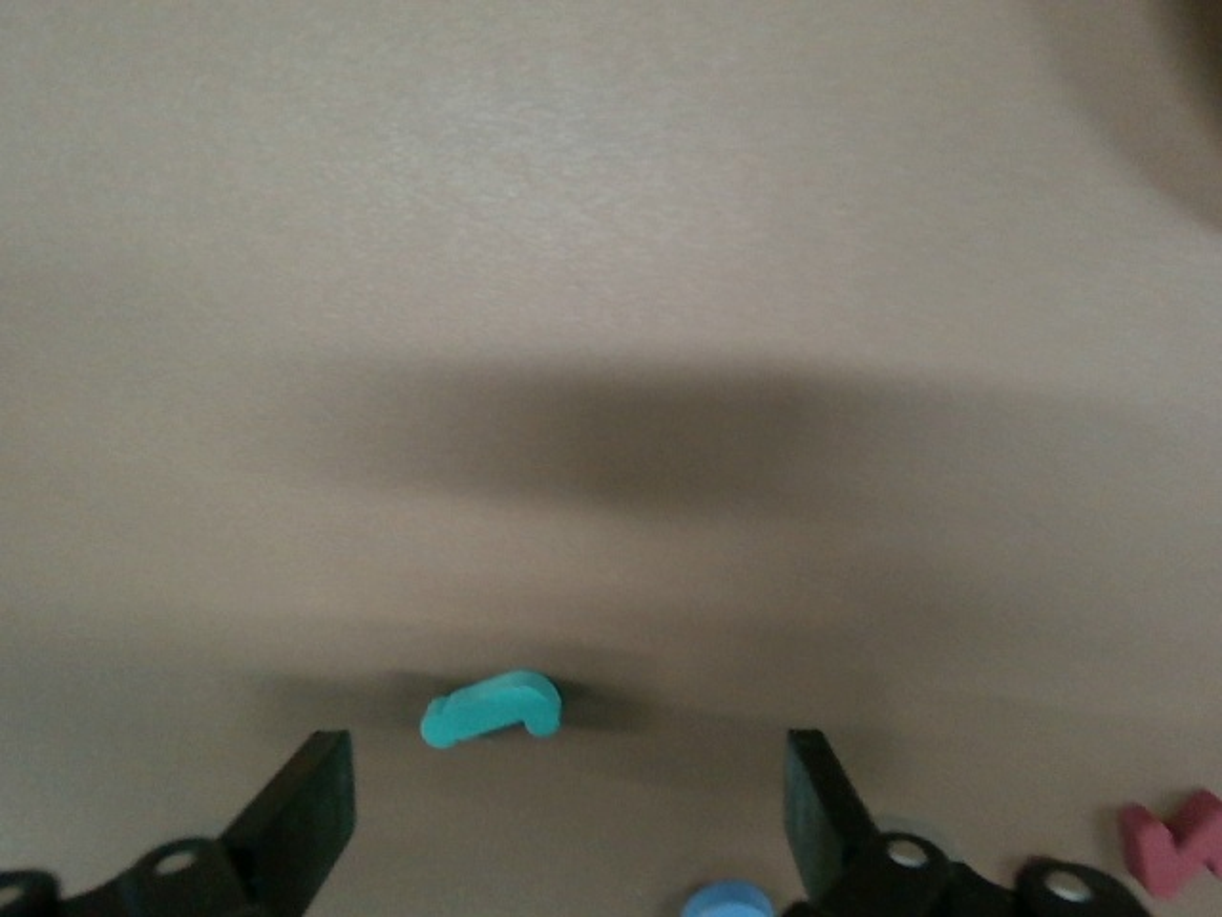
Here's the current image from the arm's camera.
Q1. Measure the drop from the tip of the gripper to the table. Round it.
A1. 2 centimetres.

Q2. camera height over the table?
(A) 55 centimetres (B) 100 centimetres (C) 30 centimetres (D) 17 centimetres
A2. (D)

